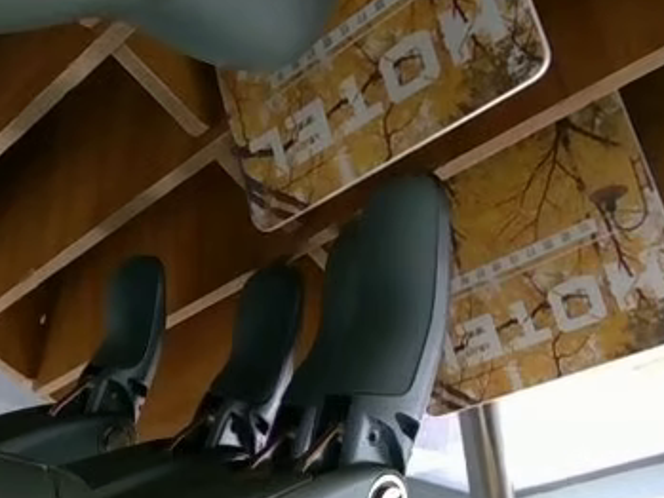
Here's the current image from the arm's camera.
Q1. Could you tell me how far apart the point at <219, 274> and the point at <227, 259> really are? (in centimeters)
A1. 0.4 cm.

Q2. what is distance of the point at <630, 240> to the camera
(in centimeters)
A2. 13.8 cm.

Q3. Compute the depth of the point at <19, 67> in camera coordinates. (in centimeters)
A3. 15.7 cm.

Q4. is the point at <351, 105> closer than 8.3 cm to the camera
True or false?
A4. False.

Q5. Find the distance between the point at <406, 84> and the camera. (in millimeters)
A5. 119 mm.

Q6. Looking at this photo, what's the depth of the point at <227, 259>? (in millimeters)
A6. 175 mm.

